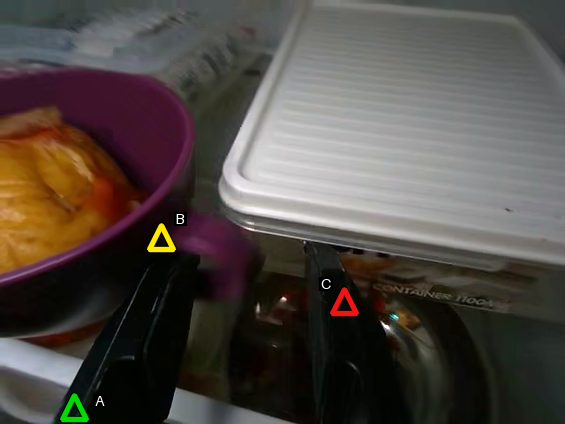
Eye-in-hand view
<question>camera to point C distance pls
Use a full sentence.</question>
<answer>Point C has a depth from the camera of 7.7 centimetres.</answer>
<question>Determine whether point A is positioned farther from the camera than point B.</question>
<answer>nope</answer>
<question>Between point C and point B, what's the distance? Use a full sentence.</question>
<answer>distance from point C to point B is roughly 5.0 centimetres</answer>
